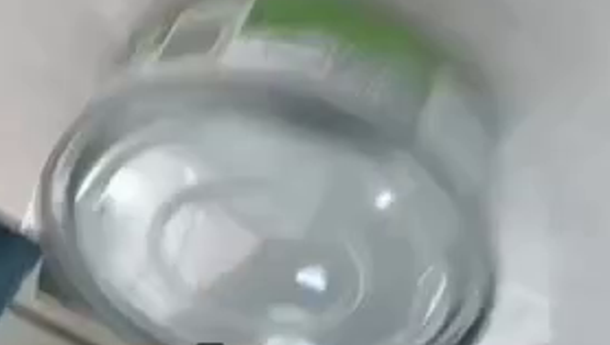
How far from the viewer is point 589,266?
6.68 inches

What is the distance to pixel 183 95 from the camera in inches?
4.53

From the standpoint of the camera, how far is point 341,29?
0.403 feet

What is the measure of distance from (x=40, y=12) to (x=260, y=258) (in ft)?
0.230

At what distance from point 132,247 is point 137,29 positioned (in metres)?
0.045

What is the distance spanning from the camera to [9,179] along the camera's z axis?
18.8cm

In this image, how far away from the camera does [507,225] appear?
0.165 metres

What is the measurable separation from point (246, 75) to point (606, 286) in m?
0.106

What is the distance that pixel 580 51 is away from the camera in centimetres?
13.5

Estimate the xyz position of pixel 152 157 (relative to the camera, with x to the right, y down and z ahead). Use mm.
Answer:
(-28, -3, 127)

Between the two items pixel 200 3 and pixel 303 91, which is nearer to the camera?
pixel 303 91

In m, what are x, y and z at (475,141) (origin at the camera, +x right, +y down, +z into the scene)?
(0.029, -0.005, 0.136)

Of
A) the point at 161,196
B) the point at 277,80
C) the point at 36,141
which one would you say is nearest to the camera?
the point at 277,80

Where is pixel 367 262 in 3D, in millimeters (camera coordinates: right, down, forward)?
(11, 17, 135)

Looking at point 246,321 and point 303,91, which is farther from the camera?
point 246,321

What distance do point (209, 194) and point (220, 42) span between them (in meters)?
0.029

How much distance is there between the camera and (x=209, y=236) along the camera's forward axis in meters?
0.139

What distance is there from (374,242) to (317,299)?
0.020 metres

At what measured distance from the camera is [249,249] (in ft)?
0.455

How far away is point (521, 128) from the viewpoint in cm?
14.8

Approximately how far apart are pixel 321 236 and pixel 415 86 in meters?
0.031

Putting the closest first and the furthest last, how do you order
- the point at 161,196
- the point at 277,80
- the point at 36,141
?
the point at 277,80
the point at 161,196
the point at 36,141

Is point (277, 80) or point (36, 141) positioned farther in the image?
point (36, 141)
